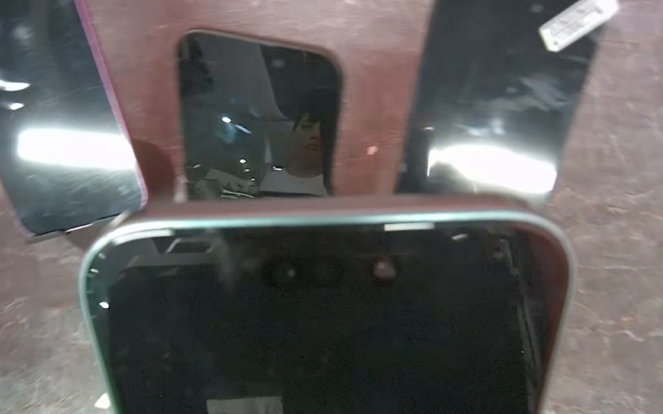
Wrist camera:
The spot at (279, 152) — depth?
About 7.3in.
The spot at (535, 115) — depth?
About 7.2in.
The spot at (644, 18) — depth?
About 13.5in.
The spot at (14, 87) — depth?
About 8.1in.
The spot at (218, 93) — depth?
About 6.9in.
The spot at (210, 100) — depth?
About 6.9in.
